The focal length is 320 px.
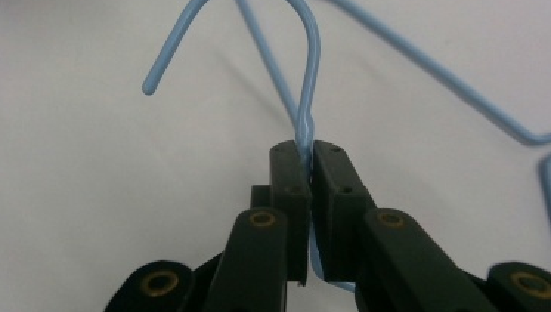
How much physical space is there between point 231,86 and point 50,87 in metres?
0.095

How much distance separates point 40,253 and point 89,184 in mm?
37

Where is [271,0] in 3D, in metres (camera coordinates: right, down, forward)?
(-0.003, -0.087, 0.180)

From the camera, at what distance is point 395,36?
173mm

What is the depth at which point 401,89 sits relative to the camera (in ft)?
0.542

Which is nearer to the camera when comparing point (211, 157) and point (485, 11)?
point (211, 157)

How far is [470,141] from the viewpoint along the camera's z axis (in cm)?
15.8

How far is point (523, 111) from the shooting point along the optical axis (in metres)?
0.161

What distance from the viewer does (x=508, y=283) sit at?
5.6cm

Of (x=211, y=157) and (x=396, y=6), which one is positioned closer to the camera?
(x=211, y=157)

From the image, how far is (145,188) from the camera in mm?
153

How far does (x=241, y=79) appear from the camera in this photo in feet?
0.549

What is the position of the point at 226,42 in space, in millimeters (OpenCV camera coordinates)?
(-26, -62, 173)

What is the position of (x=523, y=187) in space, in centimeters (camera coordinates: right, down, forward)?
(11.7, 1.5, 15.1)

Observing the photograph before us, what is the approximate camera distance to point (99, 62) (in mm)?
170

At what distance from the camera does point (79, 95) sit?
0.543 feet

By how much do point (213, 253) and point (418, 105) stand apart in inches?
4.87

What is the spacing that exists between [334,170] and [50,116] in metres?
0.155

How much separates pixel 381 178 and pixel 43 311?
0.534 feet

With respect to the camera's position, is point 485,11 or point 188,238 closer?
point 188,238

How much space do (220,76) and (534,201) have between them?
0.535 ft
